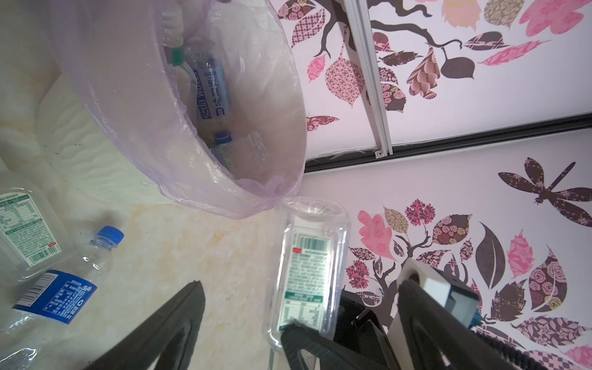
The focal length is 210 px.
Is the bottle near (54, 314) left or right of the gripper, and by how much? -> Left: 27.9 cm.
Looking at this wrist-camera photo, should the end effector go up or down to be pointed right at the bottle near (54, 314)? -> Down.
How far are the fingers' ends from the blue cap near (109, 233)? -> About 35.9 cm.
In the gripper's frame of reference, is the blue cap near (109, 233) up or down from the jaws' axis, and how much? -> Down: 12.3 cm.
